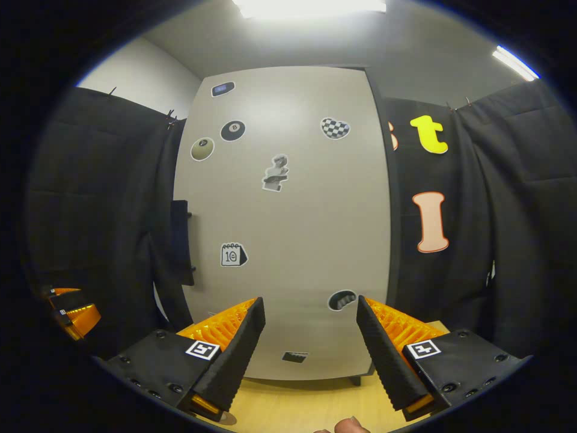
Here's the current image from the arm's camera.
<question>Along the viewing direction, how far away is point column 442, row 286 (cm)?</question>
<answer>Approximately 59 cm.</answer>
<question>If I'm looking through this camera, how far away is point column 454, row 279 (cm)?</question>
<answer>Around 57 cm.</answer>
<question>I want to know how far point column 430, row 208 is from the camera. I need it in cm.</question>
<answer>I'd say 65 cm.</answer>
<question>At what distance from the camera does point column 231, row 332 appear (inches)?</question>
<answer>About 3 in.</answer>
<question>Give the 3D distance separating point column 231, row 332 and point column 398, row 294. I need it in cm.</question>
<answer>About 80 cm apart.</answer>
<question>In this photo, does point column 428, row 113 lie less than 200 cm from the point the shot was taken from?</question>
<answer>Yes</answer>
